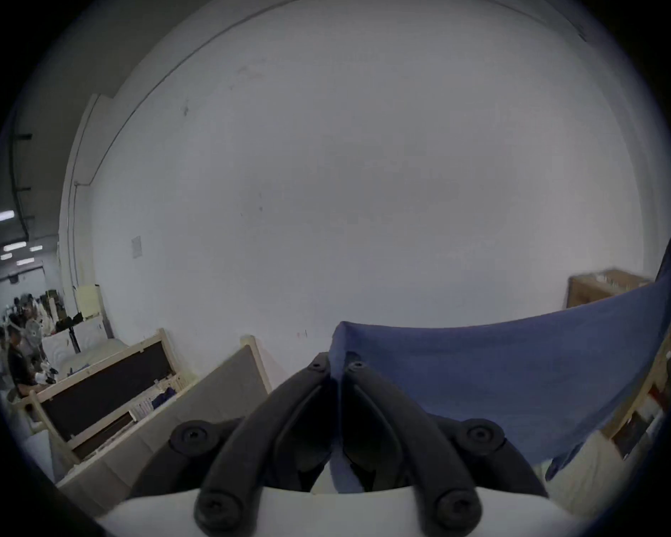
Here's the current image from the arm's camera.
Operator: Has the spot at <381, 143> got more than 90 cm of space between it and the camera?
Robot: No.
Operator: How much distance separates the camera from the spot at <194, 159>? I need it in cm.
Robot: 81.2 cm.
Operator: From the camera's viewpoint, is the spot at <206, 299> closer in than the spot at <466, 317>?
Robot: No.
Operator: Work out how far the spot at <433, 163> is from the camera's viewpoint. I need it in cm.
Robot: 58.4 cm.
Operator: If I'm looking through this camera, how far away is the spot at <338, 170>? I need it in cm.
Robot: 66.8 cm.
Operator: Camera-to-spot at <216, 297> range? I need it in cm.
Robot: 89.4 cm.
Operator: Next, the distance between the spot at <466, 317> and the spot at <381, 143>. I need it in cm.
Robot: 70.5 cm.
